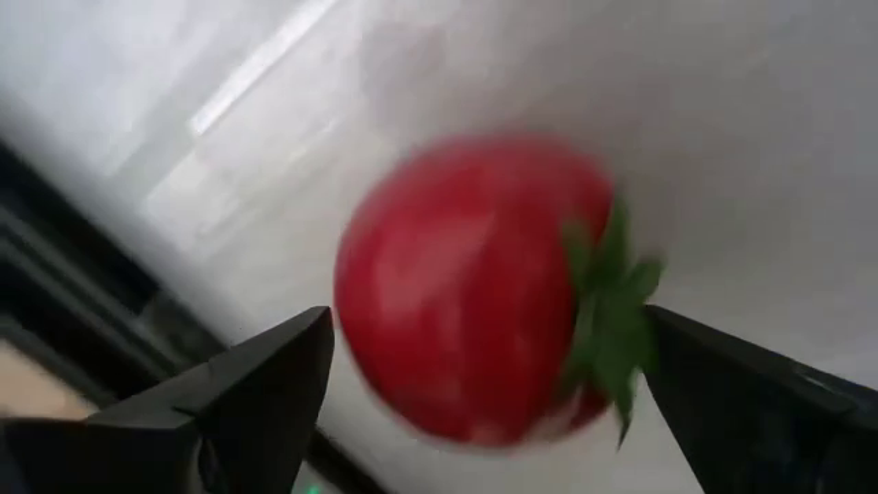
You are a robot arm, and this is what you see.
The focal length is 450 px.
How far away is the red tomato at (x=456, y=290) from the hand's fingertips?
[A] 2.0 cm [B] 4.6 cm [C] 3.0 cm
[C]
